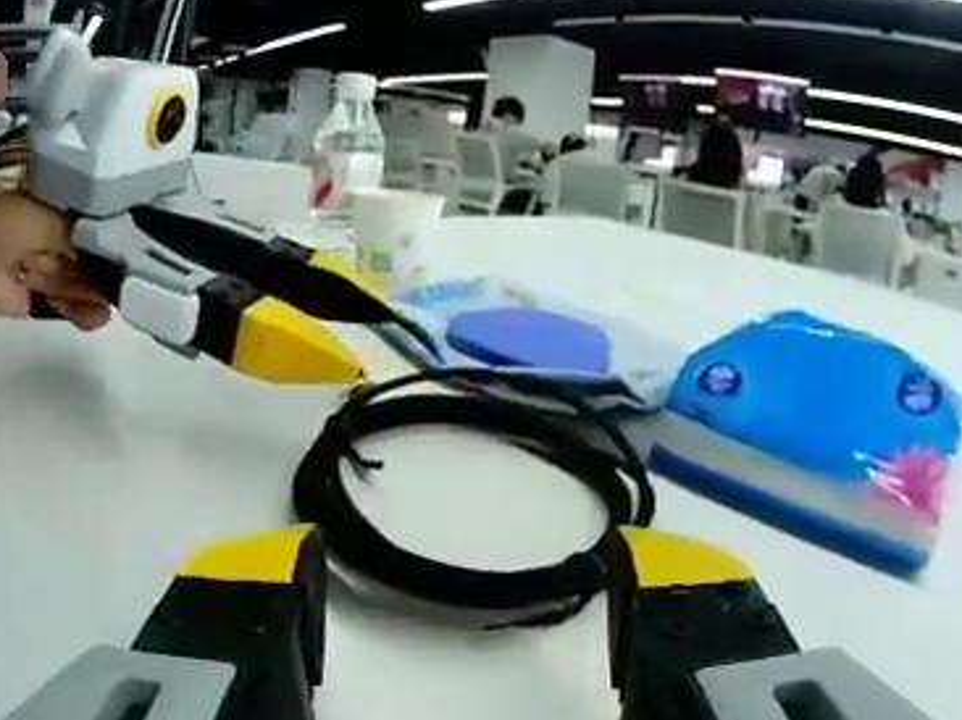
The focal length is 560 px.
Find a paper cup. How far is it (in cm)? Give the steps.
Position in the image: (390, 219)
Endpoints: (356, 241), (427, 241)
Size in pixels = 427 - 356 = 71 px
True size ≈ 5.3 cm
Depth = focal length * true size / size in pixels = 560 * 5.3 / 71 = 41.8 cm
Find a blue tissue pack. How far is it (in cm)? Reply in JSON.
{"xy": [810, 424], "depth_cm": 18.0}
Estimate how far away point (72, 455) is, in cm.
17.9
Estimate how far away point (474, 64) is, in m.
4.636
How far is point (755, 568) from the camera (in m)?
0.157
